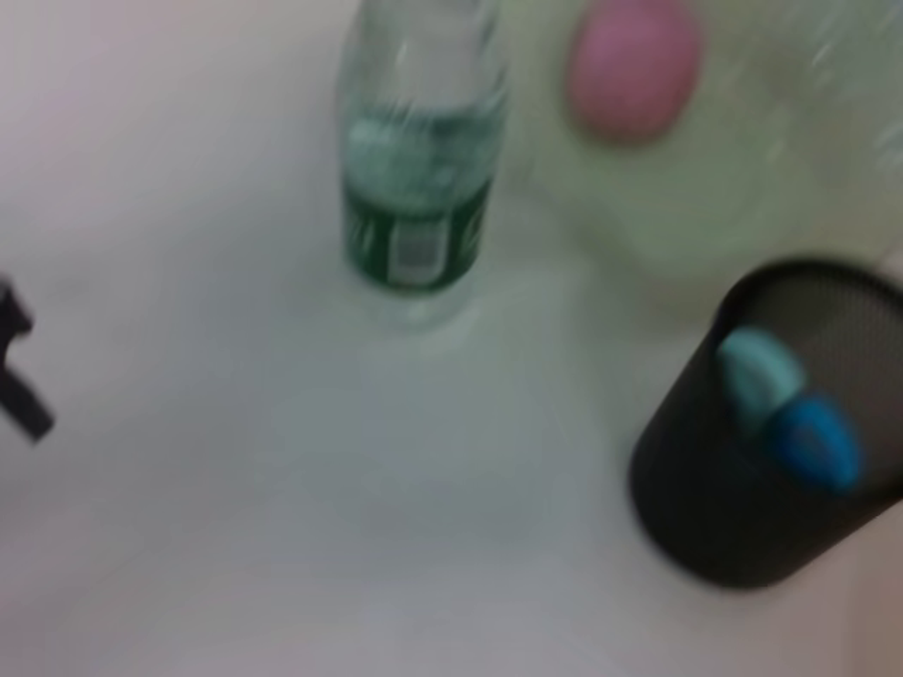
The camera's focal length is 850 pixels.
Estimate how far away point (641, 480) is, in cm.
32.8
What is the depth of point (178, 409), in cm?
35.3
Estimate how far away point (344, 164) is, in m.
0.30
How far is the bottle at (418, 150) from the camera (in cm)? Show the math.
Physical size ≈ 5.7 cm
Edge pixels: (339, 150), (500, 150)
Apparent size = 500 - 339 = 161 px
Distance = focal length × physical size / apparent size = 850 × 5.7 / 161 = 30.1 cm
